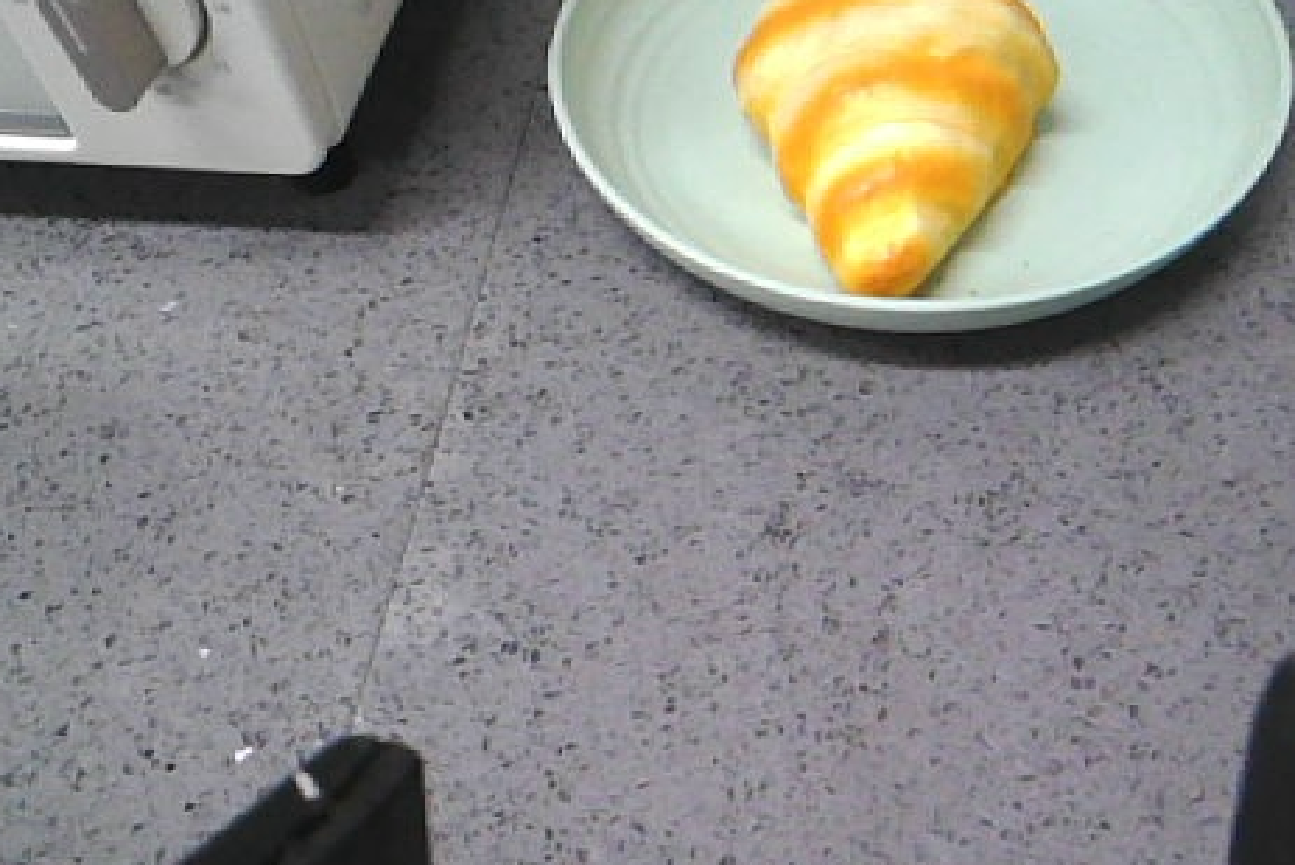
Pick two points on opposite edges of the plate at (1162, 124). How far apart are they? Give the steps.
True size ≈ 19.2 cm
Opposite edges: (549, 86), (1290, 86)
Size in pixels = 1290 − 549 = 741 px
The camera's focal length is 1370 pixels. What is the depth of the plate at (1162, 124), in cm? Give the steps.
Distance = focal length × true size / size in pixels = 1370 × 19.2 / 741 = 35.5 cm
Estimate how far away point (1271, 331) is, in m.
0.344
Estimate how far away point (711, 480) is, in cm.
32.1
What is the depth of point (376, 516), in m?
0.317
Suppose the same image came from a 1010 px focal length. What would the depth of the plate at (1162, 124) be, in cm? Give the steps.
Distance = focal length × true size / size in pixels = 1010 × 19.2 / 741 = 26.2 cm
